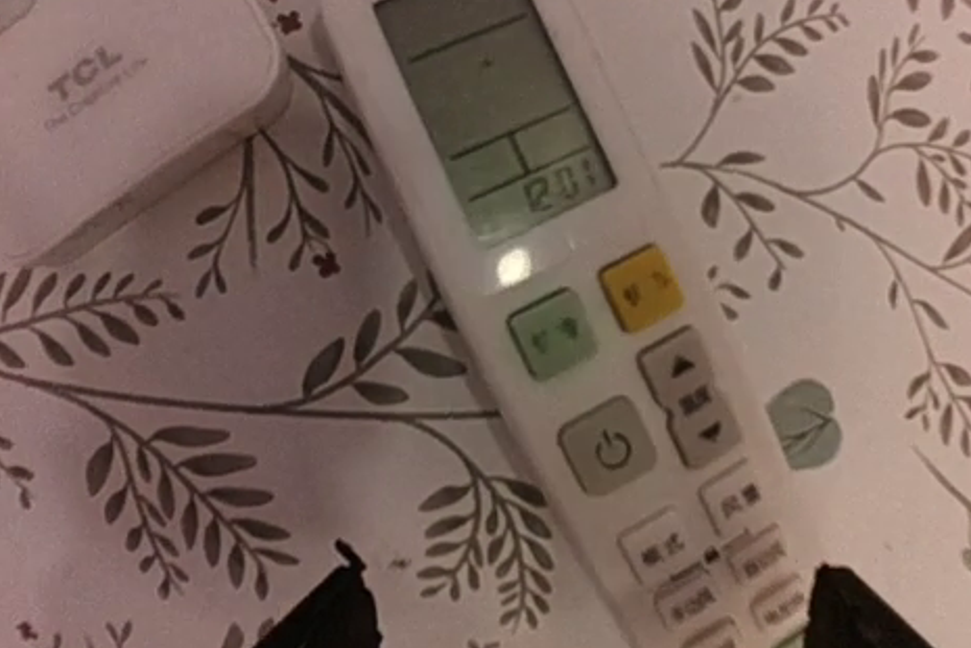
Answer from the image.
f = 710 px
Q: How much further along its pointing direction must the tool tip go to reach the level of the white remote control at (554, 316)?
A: 0.038 m
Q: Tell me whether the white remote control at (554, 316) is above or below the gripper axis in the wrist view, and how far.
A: 0.026 m up
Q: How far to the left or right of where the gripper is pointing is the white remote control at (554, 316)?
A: 0.006 m to the left
